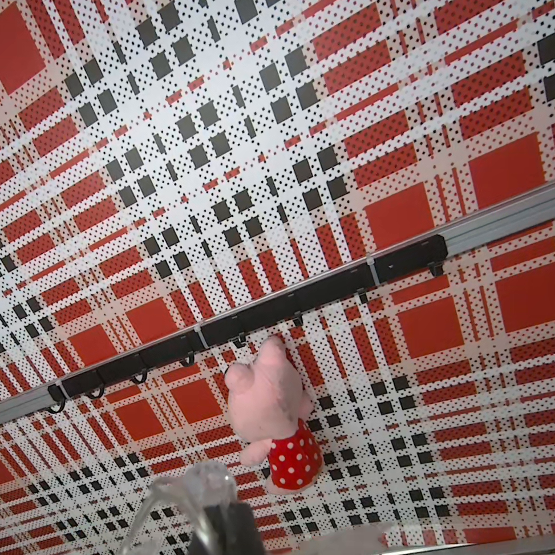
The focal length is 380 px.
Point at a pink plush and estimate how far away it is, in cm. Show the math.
Position in the image: (269, 398)
Edge pixels: (255, 360), (294, 491)
Size in pixels = √((294 − 255)² + (491 − 360)²) = 137 px
Physical size ≈ 17.6 cm
Depth = focal length × physical size / size in pixels = 380 × 17.6 / 137 = 48.8 cm
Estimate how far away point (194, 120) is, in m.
0.465
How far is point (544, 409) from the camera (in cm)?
52.0
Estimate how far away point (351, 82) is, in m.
0.422
